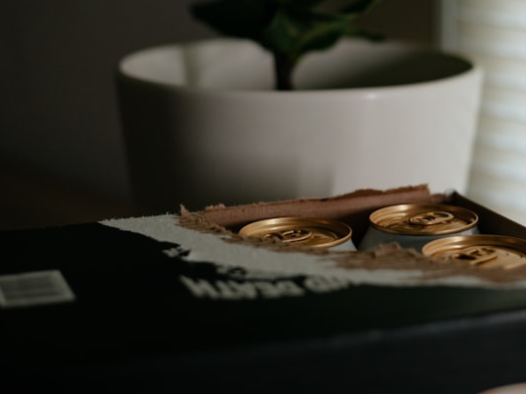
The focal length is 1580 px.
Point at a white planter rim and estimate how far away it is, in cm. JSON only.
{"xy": [262, 62], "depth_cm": 104.0}
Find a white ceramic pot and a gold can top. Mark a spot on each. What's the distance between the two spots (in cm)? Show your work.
White ceramic pot: at (296, 131), depth: about 86.3 cm
Gold can top: at (483, 251), depth: about 73.0 cm
Difference in the image plane: about 10.9 cm
Depth difference = 86.3 - 73.0 = 13.3 cm
Distance = sqrt(difference in the image plane^2 + depth difference^2) = sqrt(10.9^2 + 13.3^2) = 17.2 cm
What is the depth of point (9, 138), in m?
1.205
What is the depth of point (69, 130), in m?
1.225
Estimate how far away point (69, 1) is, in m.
1.196
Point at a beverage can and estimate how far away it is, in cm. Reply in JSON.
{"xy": [417, 224], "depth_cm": 76.1}
